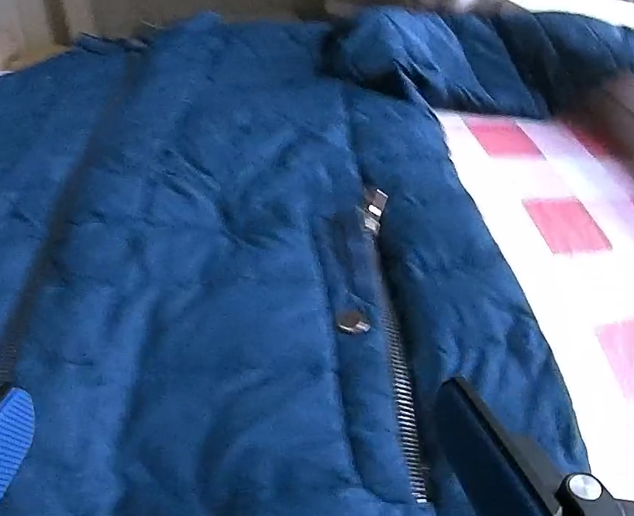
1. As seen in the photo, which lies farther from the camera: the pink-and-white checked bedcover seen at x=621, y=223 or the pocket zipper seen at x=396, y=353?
The pink-and-white checked bedcover
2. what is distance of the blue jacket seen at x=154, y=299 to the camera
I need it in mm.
217 mm
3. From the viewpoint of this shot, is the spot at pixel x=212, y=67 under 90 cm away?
Yes
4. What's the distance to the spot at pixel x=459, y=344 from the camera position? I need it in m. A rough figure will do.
0.21 m
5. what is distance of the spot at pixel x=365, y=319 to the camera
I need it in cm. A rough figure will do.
22 cm
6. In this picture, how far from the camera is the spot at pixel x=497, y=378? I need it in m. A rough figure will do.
0.20 m
